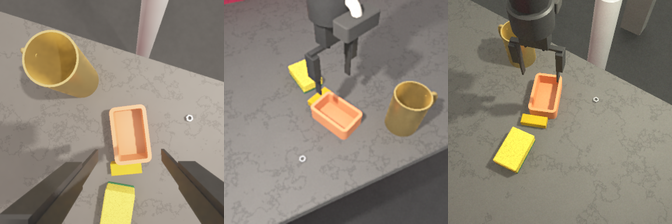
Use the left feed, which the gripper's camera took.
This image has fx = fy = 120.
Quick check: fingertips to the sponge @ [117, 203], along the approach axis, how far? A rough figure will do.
It's 9 cm.
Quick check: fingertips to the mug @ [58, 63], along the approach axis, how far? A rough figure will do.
It's 8 cm.
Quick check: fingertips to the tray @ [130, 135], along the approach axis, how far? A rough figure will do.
It's 12 cm.
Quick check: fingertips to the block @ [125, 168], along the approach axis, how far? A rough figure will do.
It's 10 cm.
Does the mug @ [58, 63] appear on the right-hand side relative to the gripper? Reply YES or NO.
NO
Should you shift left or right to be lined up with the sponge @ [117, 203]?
The sponge @ [117, 203]? left.
